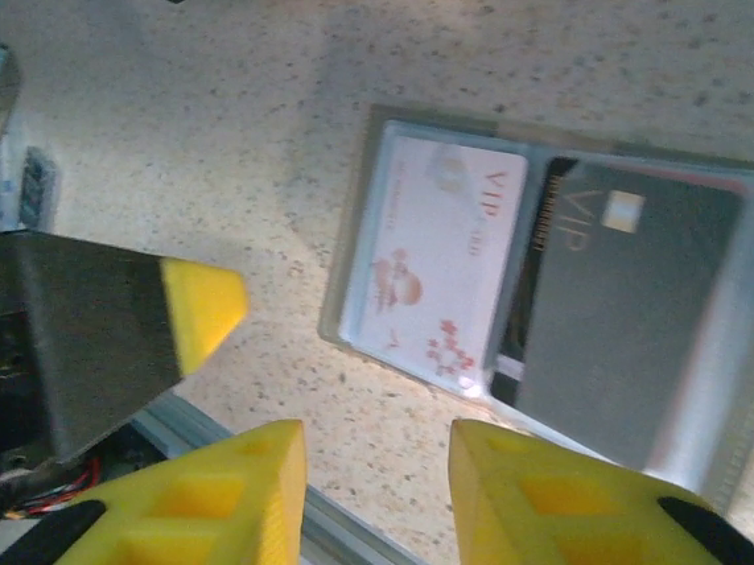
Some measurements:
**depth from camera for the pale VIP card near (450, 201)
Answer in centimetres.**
I'd say 19.1 centimetres.

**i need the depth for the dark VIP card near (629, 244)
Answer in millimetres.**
About 152 millimetres.

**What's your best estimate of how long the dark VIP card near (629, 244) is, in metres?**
around 0.085 metres

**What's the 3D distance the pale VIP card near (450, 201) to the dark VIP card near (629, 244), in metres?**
About 0.063 metres, straight-line.

